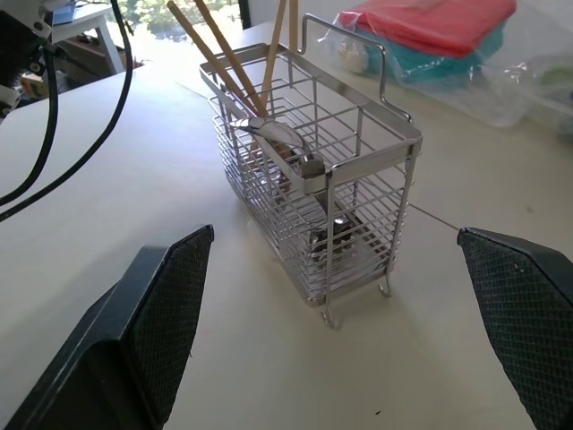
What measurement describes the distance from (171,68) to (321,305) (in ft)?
1.970

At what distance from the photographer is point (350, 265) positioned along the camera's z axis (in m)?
0.285

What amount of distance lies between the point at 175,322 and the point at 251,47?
0.969ft

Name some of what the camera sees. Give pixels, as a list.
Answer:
- metal spoon (279, 132)

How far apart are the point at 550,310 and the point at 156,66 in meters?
0.781

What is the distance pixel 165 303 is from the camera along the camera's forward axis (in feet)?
0.225

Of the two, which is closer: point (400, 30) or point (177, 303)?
point (177, 303)

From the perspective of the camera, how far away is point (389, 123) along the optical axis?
0.716 ft

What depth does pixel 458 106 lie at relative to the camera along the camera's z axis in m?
0.481

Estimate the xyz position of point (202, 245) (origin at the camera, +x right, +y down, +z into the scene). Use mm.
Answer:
(-21, 8, 95)

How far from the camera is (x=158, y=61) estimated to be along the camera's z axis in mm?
727

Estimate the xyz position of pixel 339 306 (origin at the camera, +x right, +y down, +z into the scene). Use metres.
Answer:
(0.047, 0.076, 0.289)

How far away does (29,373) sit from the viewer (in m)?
0.272

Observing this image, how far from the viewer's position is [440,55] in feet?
1.644

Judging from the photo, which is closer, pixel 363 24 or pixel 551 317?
pixel 551 317

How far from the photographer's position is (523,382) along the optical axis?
0.072m

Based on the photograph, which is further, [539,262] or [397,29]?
[397,29]

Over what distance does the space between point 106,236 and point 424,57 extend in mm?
489
